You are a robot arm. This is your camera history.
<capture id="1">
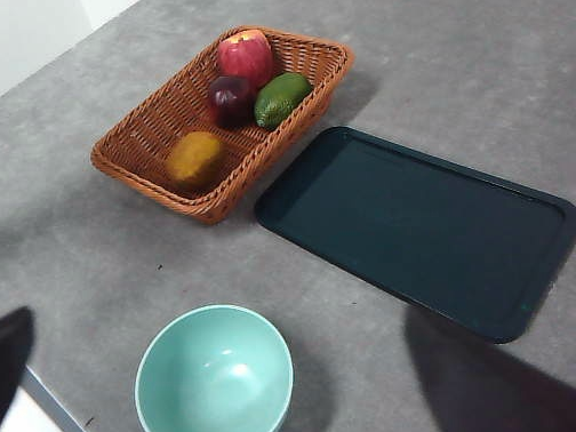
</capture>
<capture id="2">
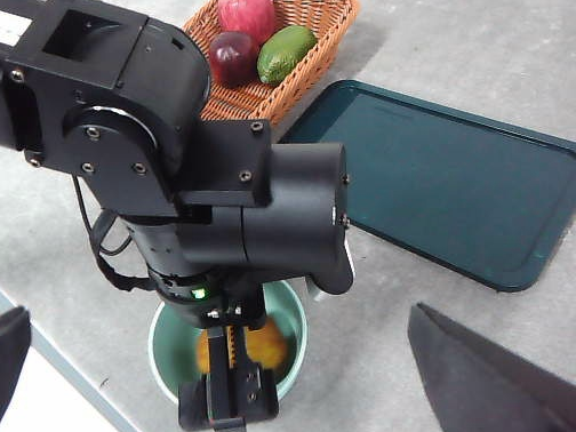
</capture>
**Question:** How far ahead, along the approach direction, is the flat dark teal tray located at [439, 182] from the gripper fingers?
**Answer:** 34.0 cm forward.

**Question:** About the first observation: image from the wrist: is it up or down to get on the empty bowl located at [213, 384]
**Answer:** I'd say down.

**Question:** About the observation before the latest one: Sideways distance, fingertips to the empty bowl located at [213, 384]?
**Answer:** 0.6 cm to the left to line up with the empty bowl located at [213, 384].

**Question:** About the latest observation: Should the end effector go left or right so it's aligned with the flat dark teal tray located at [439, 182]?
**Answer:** Right, I think.

